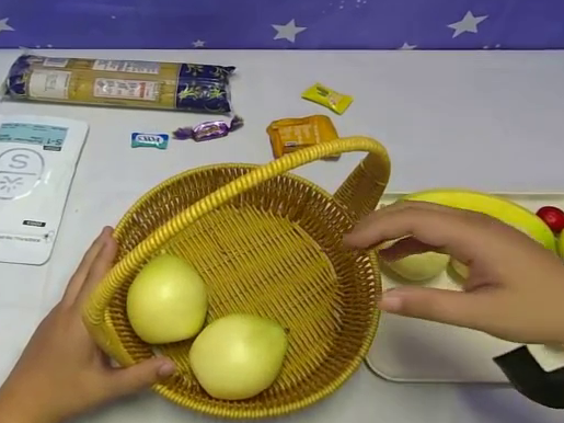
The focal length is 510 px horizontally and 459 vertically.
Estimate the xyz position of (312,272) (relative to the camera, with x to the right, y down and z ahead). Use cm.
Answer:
(3.1, 6.9, 55.7)

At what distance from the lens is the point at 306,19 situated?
666 mm

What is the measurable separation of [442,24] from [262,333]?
0.515 metres

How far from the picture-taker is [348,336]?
53.3 centimetres

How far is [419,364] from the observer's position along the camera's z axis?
53.5cm

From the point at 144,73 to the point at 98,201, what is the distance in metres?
0.199

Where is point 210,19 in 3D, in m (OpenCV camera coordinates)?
(-0.094, -0.280, 0.643)

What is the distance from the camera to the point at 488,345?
0.555m

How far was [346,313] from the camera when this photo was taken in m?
0.544

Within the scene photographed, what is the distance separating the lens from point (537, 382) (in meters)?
0.398

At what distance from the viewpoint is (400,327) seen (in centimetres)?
56.6

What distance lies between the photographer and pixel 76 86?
61.3cm

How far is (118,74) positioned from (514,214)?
497 mm

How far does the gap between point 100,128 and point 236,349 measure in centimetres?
34.5

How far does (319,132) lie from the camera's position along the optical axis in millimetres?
635

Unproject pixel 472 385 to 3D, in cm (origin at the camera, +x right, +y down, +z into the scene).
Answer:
(17.7, 17.9, 53.0)
